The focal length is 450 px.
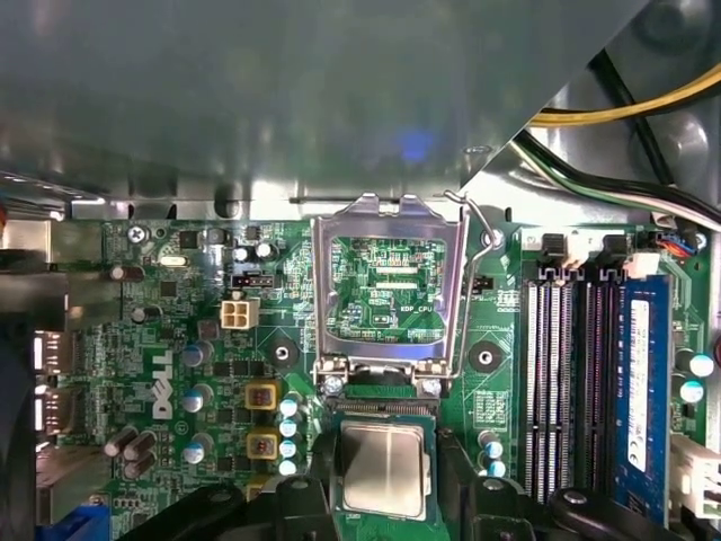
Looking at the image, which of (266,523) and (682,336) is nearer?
(266,523)

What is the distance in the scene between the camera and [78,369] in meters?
0.17

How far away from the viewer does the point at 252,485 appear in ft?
0.54

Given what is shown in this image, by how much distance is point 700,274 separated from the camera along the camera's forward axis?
0.525ft

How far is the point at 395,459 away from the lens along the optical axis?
0.492 feet

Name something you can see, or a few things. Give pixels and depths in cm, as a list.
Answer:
- green motherboard (181, 339): 16.9 cm
- cpu (383, 467): 15.1 cm

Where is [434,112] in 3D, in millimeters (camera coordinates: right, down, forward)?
(12, -27, 74)

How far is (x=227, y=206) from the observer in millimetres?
174

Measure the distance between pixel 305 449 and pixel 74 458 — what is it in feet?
0.27

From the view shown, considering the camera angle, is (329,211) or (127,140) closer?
(127,140)

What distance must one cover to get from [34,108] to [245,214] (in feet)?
0.32

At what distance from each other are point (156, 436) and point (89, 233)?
8.0 centimetres

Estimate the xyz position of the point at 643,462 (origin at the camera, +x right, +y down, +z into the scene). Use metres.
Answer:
(0.088, 0.058, 0.137)

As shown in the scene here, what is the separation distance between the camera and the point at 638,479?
0.462 feet

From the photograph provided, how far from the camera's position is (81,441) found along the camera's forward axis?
170mm

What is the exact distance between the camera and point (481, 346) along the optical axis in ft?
0.54

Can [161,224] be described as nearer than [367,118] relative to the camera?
No

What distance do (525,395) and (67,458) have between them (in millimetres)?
166
